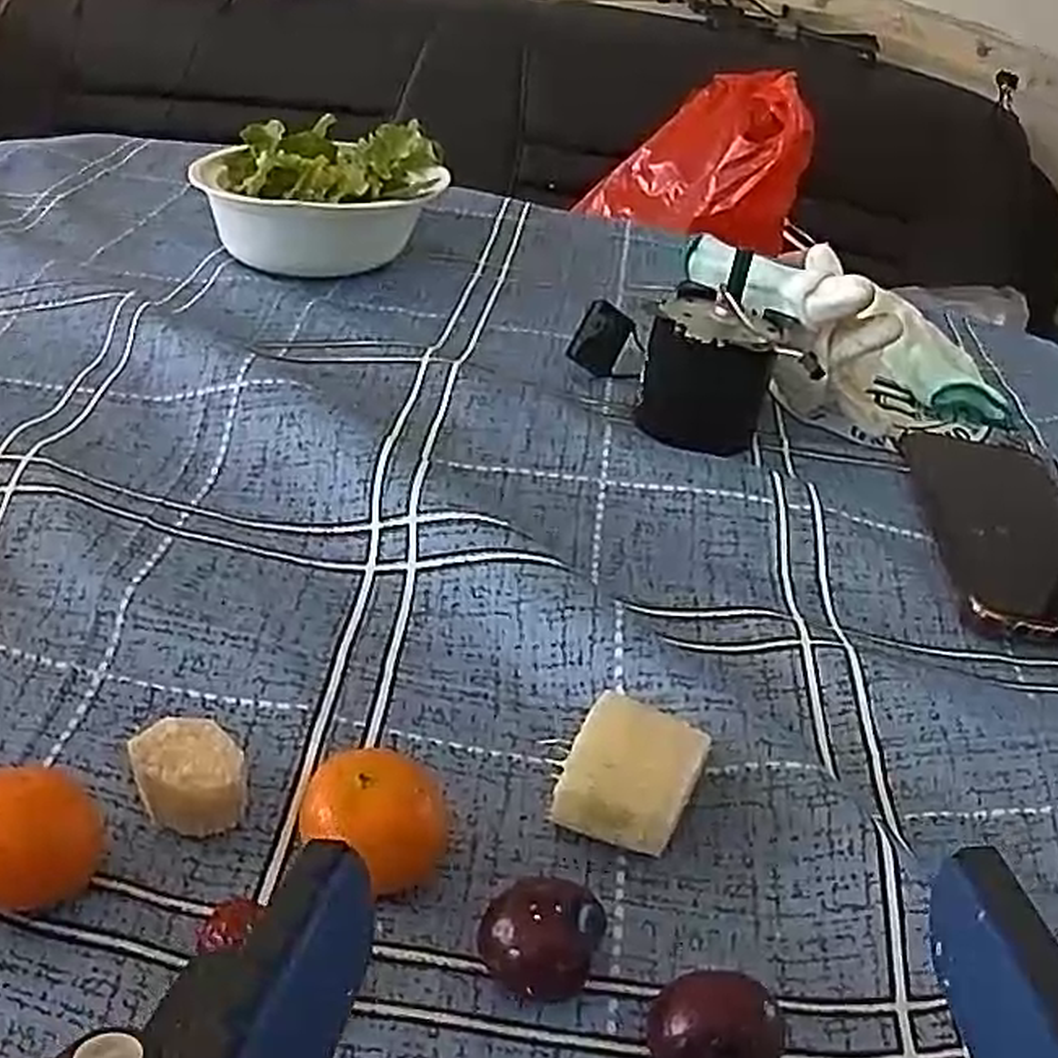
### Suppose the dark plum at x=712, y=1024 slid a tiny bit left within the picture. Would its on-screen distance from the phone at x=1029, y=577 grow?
Yes

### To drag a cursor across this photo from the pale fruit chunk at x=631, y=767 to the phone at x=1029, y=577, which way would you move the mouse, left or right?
Right

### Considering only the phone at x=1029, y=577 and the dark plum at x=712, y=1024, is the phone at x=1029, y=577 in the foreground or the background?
The background

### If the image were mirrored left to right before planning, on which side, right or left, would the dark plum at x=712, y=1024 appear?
Left

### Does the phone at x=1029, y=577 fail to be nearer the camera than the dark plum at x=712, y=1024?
Yes

